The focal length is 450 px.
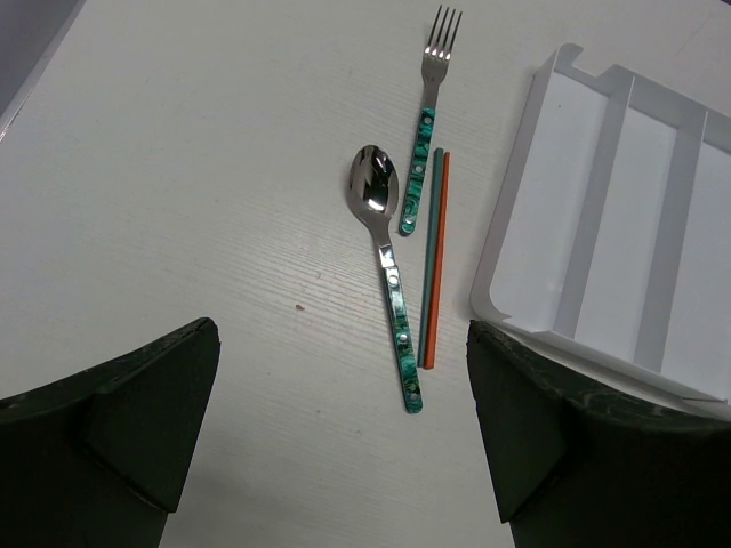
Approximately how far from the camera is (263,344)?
33.8 cm

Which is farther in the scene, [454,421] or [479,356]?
[454,421]

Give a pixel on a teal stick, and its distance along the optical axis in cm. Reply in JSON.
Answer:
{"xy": [432, 230], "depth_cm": 37.9}

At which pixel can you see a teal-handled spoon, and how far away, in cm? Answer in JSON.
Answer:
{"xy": [386, 274], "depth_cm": 36.0}

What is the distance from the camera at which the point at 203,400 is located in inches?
5.44

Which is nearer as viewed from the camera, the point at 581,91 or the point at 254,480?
the point at 254,480

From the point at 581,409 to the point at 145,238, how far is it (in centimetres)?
33.2

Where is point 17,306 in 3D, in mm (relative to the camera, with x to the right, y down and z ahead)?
(-239, 20, 313)

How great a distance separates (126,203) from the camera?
339 mm

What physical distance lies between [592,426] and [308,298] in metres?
0.292

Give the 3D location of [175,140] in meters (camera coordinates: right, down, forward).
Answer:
(-0.145, -0.110, 0.355)

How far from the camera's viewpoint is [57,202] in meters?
0.330

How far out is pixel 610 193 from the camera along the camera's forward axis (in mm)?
418

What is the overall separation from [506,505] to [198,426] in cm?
8.8

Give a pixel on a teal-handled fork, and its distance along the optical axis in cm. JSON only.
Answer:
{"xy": [427, 115], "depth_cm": 39.4}

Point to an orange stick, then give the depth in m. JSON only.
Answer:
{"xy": [439, 262], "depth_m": 0.372}

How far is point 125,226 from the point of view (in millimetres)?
336

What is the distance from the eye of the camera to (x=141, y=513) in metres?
0.098

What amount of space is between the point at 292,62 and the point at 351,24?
0.225 ft

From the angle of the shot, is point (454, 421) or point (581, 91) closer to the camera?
point (454, 421)

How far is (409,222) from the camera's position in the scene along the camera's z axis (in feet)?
1.224
